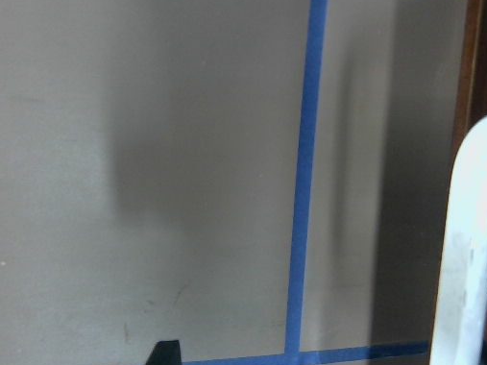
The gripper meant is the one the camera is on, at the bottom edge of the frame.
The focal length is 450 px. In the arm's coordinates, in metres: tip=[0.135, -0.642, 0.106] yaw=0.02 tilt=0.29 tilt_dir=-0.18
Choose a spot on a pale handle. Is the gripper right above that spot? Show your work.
Pale handle: at (469, 244)
Spot straight below the gripper: (248, 254)
Offset right in the image ≈ 0.037 m
Offset up in the image ≈ 0.044 m
Image right, in the arm's axes = (cos(yaw), sin(yaw)) = (cos(0.02), sin(0.02)) = (1.000, 0.020)
Image up, in the arm's axes = (-sin(yaw), cos(yaw)) = (-0.020, 1.000)
Move = offset right * image right + offset up * image up = 0.037 * (1.000, 0.020) + 0.044 * (-0.020, 1.000) = (0.036, 0.045) m
Goal = tip + move = (0.135, -0.642) + (0.036, 0.045) = (0.171, -0.597) m
Distance to move = sqrt(0.036^2 + 0.045^2) = 0.058 m
Lined up (within 0.02 m)? 0.058 >= 0.02, so no
